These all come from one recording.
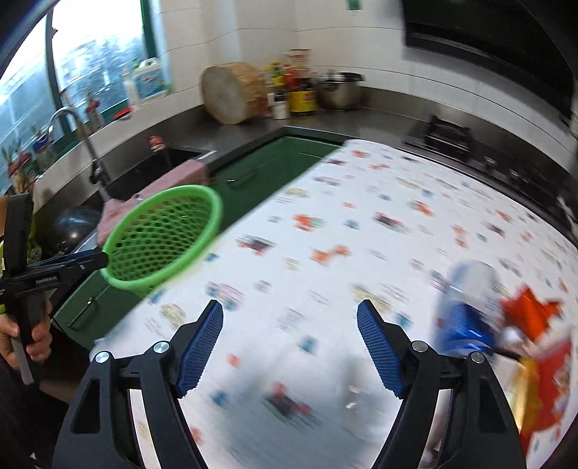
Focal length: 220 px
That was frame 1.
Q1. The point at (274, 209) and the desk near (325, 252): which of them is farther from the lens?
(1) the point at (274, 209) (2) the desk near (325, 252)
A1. 1

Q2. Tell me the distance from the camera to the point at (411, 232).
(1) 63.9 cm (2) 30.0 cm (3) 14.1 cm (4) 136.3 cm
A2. 2

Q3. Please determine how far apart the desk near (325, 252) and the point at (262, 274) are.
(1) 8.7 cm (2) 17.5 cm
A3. 1

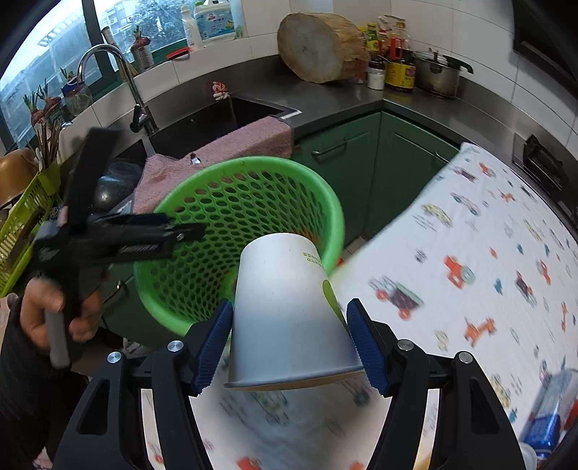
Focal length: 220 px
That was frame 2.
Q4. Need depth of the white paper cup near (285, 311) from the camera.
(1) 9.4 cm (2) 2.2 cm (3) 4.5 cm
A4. 1

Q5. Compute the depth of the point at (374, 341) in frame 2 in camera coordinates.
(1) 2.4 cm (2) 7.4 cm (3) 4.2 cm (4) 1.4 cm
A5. 2

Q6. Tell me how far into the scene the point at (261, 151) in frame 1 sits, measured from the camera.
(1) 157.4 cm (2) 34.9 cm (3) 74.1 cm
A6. 3

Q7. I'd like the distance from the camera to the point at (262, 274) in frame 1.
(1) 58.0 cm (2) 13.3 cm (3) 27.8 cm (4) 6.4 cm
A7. 3

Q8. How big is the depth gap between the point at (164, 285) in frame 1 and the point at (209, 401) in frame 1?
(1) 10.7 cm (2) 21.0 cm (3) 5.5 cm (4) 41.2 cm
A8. 1

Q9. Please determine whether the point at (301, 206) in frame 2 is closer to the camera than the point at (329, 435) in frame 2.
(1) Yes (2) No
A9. 2

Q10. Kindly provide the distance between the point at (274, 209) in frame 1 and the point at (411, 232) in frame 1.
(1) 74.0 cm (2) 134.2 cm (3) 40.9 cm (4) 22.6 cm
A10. 4

